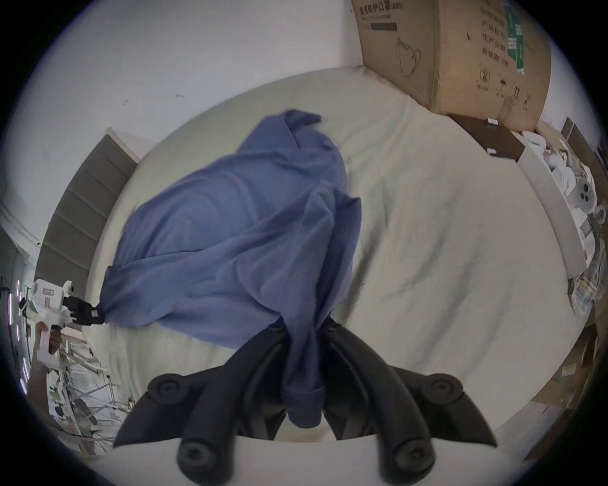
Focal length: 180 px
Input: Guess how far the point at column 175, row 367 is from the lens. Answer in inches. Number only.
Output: 7.0
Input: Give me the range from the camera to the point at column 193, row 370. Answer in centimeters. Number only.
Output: 17.2
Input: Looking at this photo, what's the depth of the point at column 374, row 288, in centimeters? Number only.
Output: 17.2
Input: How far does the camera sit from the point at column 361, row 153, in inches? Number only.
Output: 10.0
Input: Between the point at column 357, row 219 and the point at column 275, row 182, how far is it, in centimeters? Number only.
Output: 13.6
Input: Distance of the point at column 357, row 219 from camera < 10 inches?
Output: Yes
